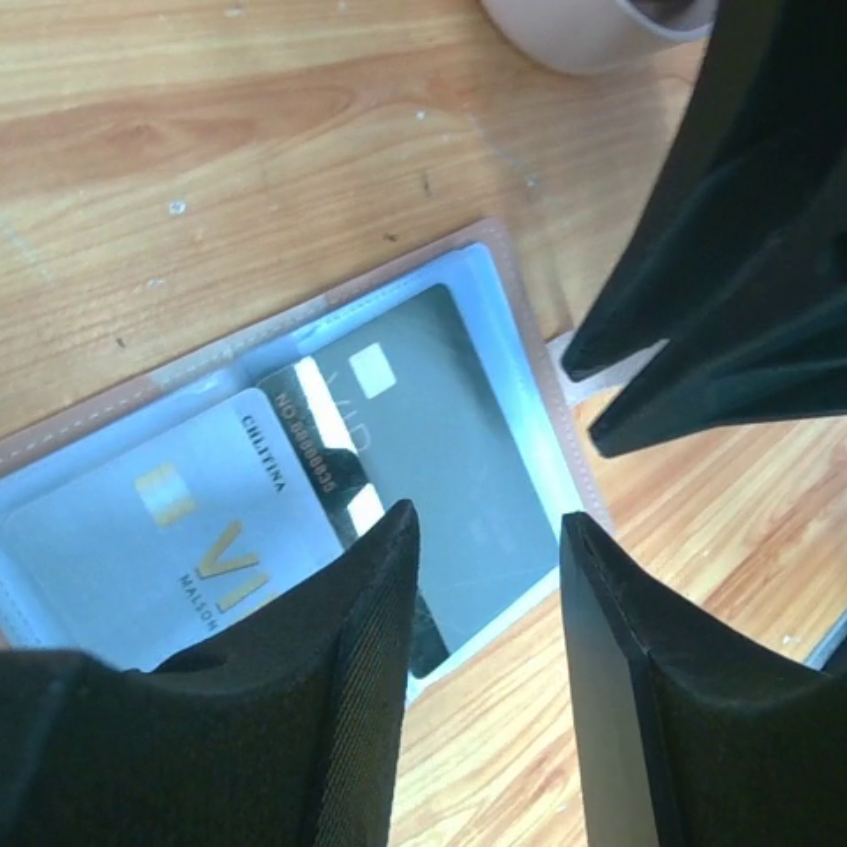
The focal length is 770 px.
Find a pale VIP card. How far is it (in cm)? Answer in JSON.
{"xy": [182, 533], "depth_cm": 15.2}
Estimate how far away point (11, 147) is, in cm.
13.9
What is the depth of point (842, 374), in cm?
17.1
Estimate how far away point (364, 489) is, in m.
0.178
